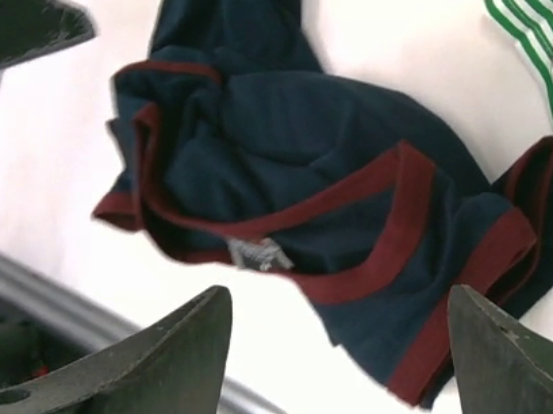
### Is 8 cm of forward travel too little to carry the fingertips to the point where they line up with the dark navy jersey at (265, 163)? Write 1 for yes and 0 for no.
1

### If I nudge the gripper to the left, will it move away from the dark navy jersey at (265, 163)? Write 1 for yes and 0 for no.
0

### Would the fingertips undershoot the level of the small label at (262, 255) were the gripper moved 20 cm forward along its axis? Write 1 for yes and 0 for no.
0

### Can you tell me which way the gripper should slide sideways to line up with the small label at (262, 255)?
Left.

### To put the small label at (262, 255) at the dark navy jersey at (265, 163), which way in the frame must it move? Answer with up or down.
Up.

